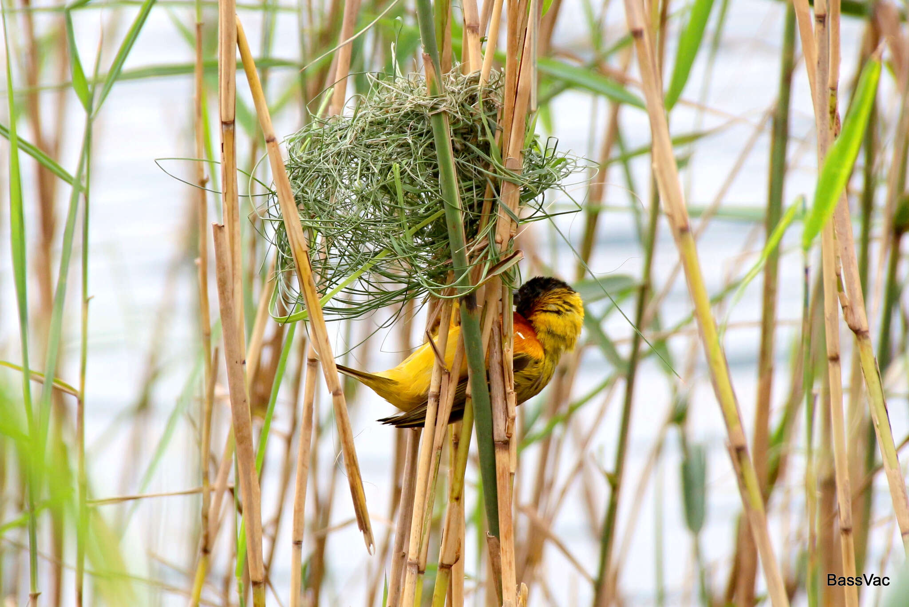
What distance separates the woven grass nest at pixel (400, 191) from the camera, in inches? Digits only.
=> 21.3
From where the camera stands, is the yellow weaver bird at pixel (530, 360) or the dry reed stalk at pixel (307, 291) closer?
=> dry reed stalk
Estimate how far from the lens the green reed stem at pixel (263, 443) is. Use inches. Digits only.
=> 23.3
In this picture, how far from the camera is the spot at (552, 398), in inches? Digits only.
=> 31.3
